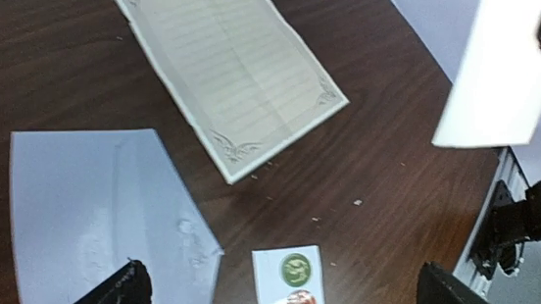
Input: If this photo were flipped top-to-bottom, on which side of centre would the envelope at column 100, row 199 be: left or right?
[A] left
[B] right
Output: A
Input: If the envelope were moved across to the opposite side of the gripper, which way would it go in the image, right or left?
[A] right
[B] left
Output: A
